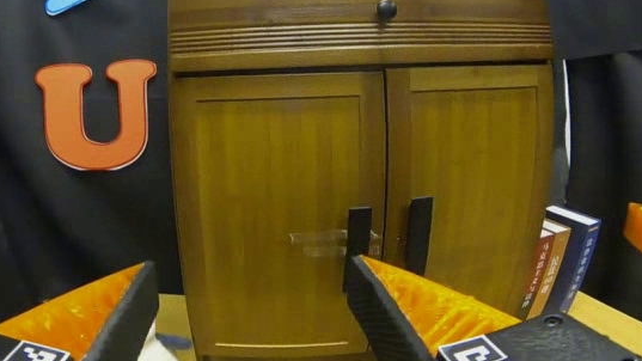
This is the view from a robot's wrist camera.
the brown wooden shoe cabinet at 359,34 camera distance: 42.9 centimeters.
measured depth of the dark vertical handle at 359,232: 47.6 centimeters.
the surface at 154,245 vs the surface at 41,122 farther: The surface at 154,245.
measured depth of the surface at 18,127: 68.8 centimeters.
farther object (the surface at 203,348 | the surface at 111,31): The surface at 111,31.
